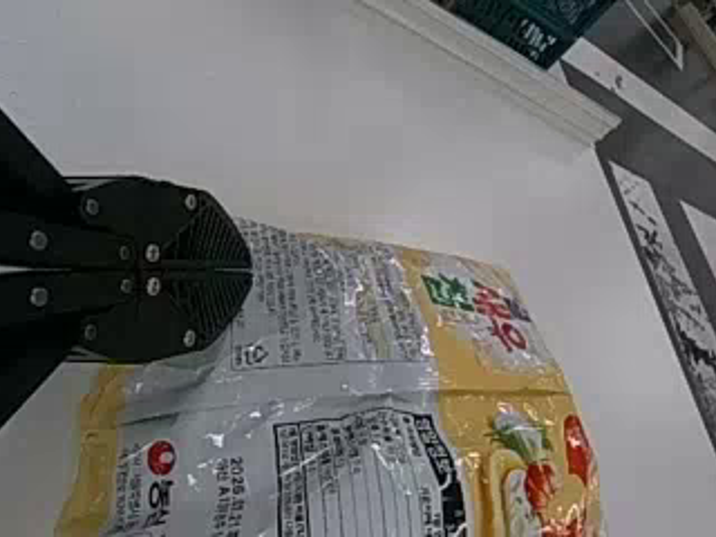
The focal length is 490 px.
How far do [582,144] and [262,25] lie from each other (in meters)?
0.389

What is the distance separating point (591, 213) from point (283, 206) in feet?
1.136

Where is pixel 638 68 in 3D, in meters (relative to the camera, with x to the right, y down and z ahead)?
(2.363, -1.690, 3.863)

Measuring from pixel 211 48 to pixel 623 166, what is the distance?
9.392ft

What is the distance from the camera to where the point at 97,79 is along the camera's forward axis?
0.878 ft

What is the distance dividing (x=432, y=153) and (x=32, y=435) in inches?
12.32

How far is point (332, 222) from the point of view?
304 mm

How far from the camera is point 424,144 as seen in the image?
39.1 cm

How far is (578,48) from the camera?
3235mm

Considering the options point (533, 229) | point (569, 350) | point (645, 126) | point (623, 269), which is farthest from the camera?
point (645, 126)

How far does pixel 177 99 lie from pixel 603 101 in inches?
130.86

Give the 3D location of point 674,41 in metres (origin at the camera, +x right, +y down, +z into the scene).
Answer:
(3.679, -2.648, 5.287)

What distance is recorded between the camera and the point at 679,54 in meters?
5.100

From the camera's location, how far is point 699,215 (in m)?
2.941

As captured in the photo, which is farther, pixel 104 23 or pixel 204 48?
pixel 204 48

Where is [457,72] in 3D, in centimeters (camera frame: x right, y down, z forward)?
(9.9, -19.4, 47.2)

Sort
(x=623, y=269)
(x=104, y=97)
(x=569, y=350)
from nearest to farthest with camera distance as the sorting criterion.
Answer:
(x=104, y=97) → (x=569, y=350) → (x=623, y=269)

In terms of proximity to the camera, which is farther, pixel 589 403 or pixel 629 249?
pixel 629 249

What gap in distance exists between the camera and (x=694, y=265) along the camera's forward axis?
251.5 centimetres

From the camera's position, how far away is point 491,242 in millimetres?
374

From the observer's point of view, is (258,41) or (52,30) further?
(258,41)

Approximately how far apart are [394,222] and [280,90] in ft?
0.391

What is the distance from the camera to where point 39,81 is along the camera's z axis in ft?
0.822
